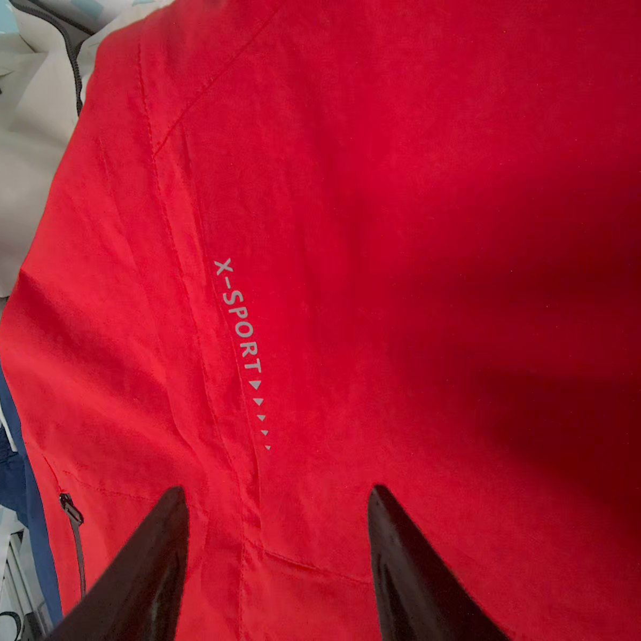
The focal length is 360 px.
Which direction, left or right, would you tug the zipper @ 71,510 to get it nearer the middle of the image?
right
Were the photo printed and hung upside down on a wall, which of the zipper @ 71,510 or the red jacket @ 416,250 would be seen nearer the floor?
the red jacket
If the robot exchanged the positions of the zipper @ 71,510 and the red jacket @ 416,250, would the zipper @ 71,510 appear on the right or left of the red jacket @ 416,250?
right
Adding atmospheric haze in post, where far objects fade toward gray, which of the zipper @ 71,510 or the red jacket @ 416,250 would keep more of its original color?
the red jacket
